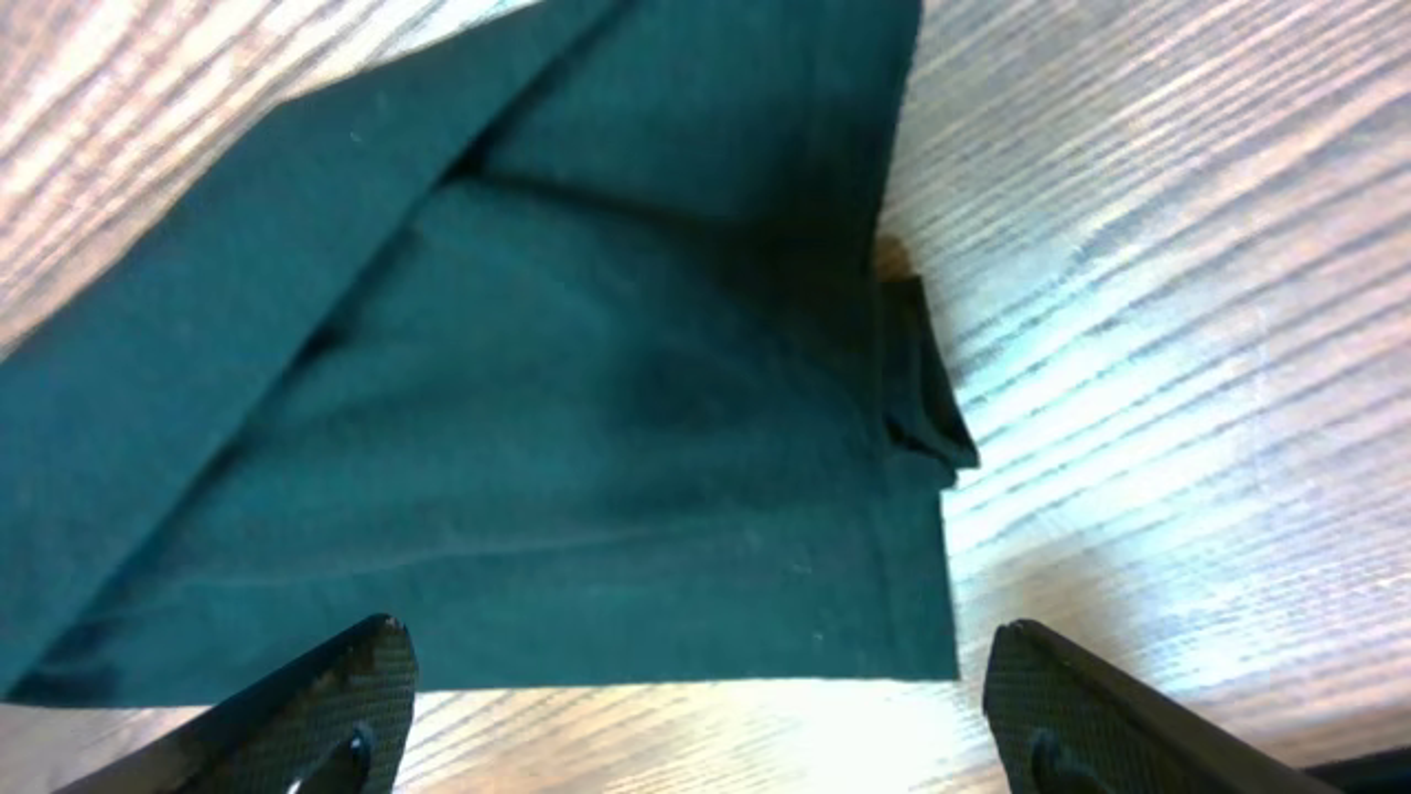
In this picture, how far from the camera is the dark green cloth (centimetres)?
Somewhere near 18.4 centimeters.
